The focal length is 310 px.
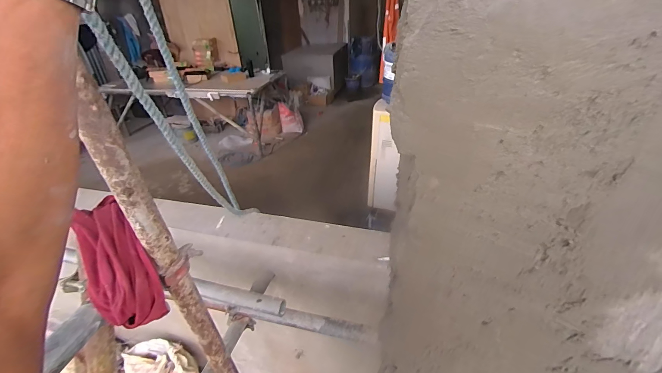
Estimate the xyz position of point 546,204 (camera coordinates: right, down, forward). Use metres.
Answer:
(0.183, 0.015, 0.263)

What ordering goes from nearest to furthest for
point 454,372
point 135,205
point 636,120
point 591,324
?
1. point 636,120
2. point 591,324
3. point 454,372
4. point 135,205

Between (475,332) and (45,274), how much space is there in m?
0.41

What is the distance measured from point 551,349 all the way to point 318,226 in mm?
856

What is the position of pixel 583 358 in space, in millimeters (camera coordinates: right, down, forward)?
(275, 187, 338)

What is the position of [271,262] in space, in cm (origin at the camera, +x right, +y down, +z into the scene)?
(-21.2, 27.0, 110.1)

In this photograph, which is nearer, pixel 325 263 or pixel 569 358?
pixel 569 358

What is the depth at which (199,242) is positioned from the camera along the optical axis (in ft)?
3.72

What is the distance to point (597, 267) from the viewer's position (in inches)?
10.98

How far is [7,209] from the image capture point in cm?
17.8

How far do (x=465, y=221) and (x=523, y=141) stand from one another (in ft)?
0.29

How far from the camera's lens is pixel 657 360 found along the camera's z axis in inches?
12.45

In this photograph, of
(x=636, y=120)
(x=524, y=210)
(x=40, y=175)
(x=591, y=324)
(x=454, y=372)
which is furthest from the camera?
(x=454, y=372)

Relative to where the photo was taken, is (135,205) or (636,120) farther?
(135,205)

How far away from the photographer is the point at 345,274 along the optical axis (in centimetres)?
103.5

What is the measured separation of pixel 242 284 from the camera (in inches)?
47.30

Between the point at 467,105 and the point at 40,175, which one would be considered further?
the point at 467,105

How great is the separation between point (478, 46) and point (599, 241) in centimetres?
19.8

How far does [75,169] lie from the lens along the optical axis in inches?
8.25

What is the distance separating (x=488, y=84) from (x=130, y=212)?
1.724 ft

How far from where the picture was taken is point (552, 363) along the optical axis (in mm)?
356

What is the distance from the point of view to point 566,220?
10.45 inches

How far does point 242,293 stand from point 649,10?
94.0 centimetres
